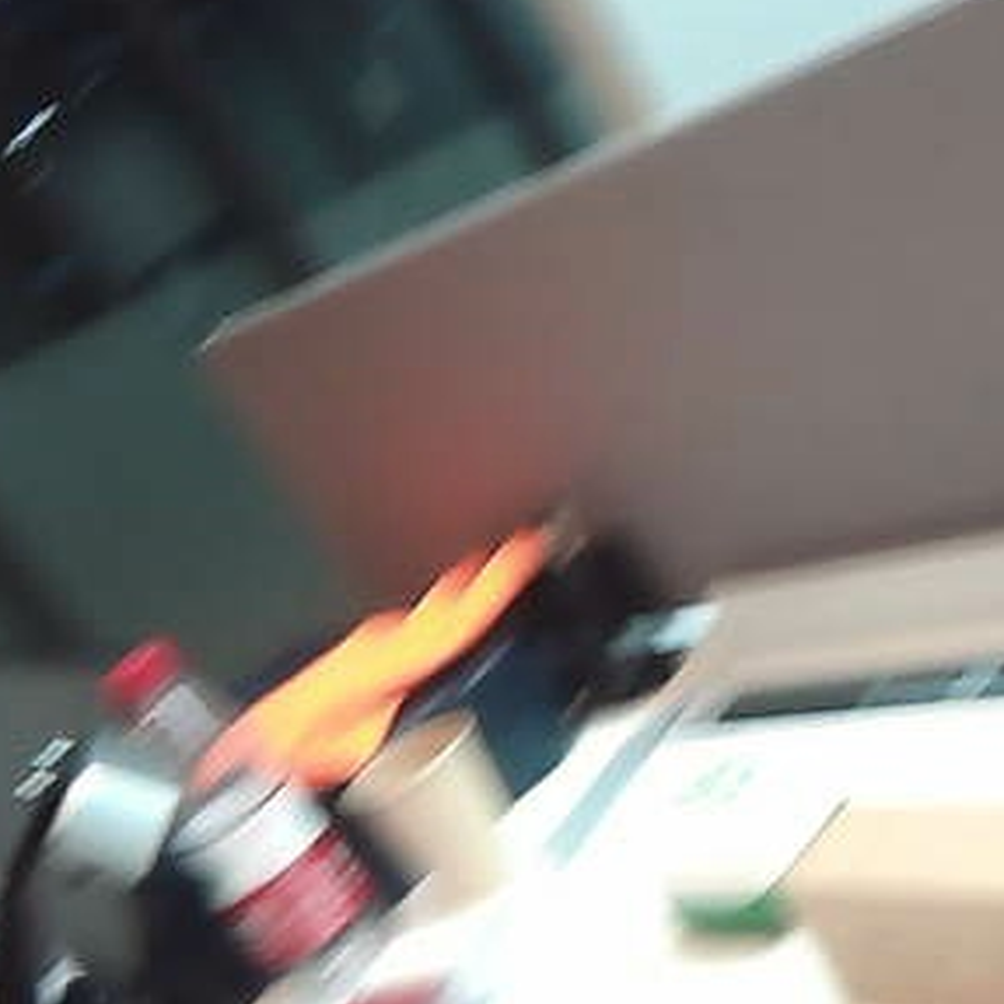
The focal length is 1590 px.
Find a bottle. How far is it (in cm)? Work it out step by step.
Location: (257, 844)
Opposite edges: (185, 867), (294, 785)
Apparent size = √((294 - 185)² + (867 - 785)²) = 136 px
Physical size ≈ 7.2 cm
Depth = focal length · physical size / apparent size = 1590 · 7.2 / 136 = 84.2 cm
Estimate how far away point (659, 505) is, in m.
1.078
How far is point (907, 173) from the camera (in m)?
0.830
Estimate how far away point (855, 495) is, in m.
0.981
